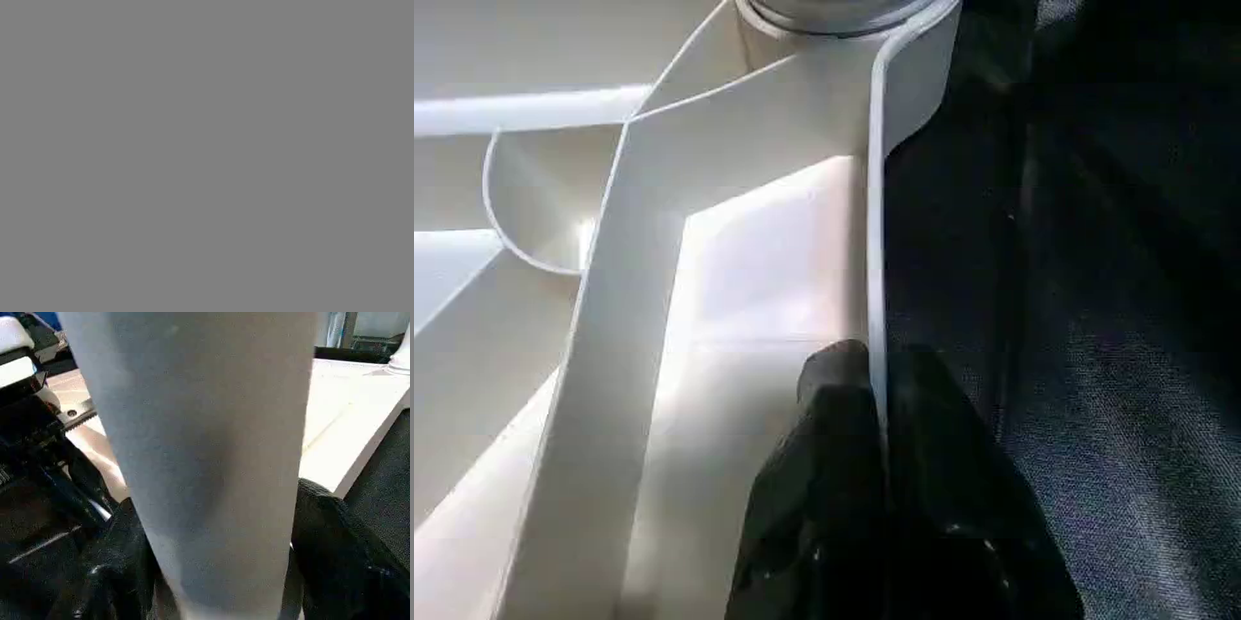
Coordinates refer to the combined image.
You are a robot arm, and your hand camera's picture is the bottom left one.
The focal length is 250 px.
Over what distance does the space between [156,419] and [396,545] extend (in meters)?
0.188

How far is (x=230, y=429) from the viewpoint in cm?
4.5

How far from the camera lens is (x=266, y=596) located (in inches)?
2.82

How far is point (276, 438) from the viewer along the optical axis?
0.158 feet

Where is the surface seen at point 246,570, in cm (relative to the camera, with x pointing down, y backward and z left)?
(2.5, -6.4, -1.1)

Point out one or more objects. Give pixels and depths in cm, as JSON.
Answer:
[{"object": "tube", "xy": [205, 439], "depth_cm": 4.6}]

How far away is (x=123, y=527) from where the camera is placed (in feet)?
0.224

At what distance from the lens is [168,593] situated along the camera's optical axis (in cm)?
7.5

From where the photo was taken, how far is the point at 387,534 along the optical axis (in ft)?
0.551

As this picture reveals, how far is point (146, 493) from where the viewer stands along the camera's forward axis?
0.055m

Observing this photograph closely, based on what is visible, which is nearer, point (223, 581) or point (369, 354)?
point (223, 581)

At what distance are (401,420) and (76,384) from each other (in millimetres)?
495

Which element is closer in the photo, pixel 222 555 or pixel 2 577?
pixel 222 555

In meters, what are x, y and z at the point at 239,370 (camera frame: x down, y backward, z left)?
(-0.016, -0.040, -0.006)

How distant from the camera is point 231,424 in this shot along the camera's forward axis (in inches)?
1.76

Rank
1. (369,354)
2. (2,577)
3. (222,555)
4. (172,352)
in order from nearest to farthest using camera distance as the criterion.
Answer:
(172,352)
(222,555)
(2,577)
(369,354)

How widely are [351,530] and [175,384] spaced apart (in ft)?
0.188

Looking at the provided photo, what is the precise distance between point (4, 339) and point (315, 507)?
0.533 ft
